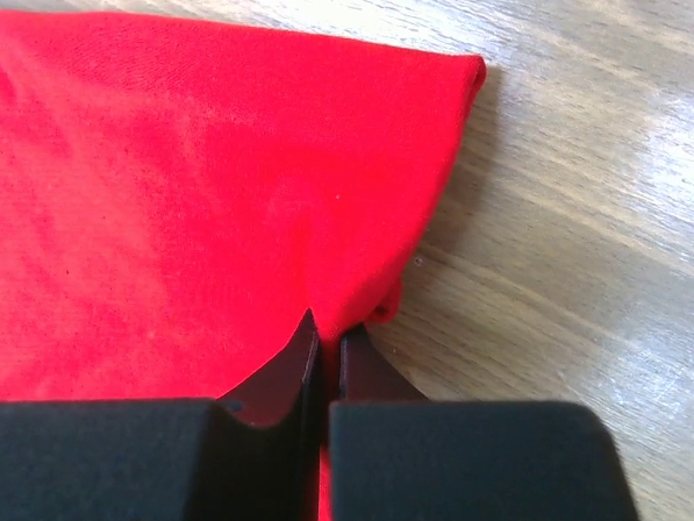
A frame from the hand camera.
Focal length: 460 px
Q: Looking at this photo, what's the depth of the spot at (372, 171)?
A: Roughly 13.0 centimeters.
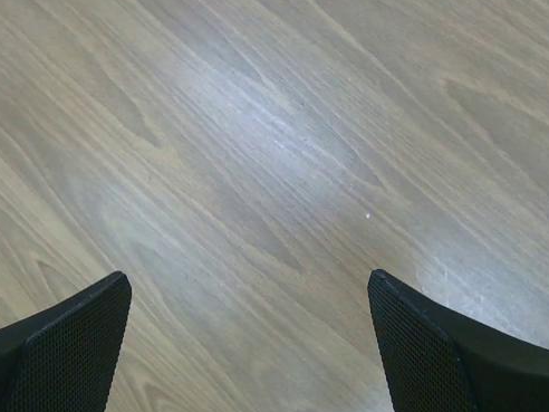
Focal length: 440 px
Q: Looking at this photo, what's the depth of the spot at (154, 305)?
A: Roughly 30.1 centimeters.
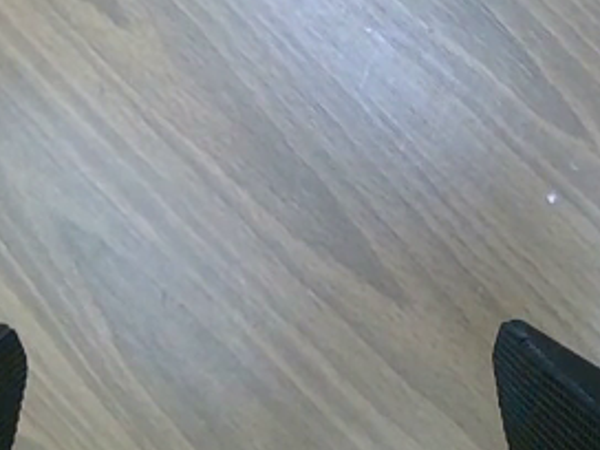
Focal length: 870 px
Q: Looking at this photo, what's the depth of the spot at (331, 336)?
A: Roughly 27.3 centimeters.
